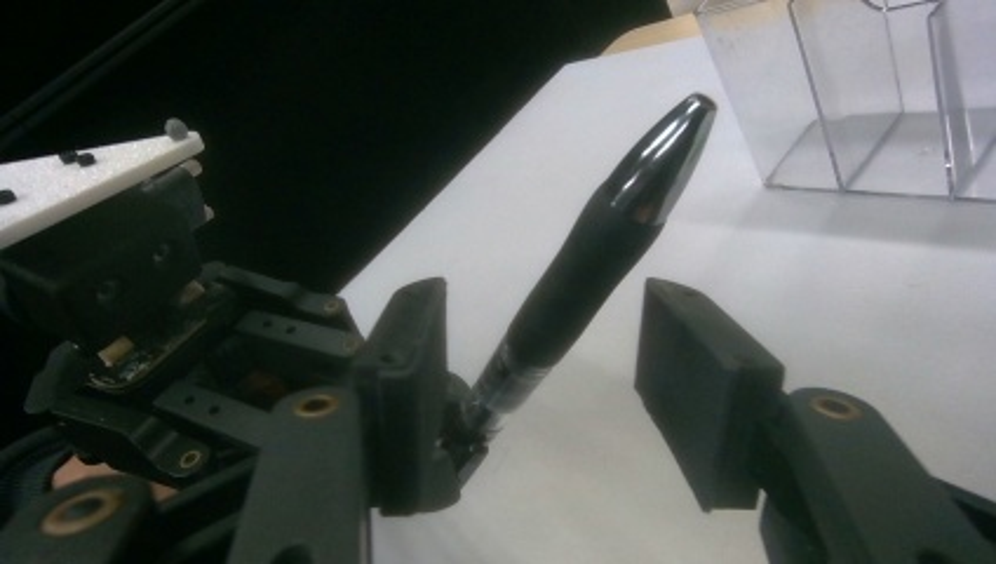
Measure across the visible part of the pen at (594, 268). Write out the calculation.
Real span ≈ 1.1 cm
Edge pixels: (563, 247), (616, 283)
Span in the image = √((616 - 563)² + (283 - 247)²) = 64 px
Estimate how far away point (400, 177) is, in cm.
120.3
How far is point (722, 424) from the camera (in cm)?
7.2
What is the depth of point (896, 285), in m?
0.20
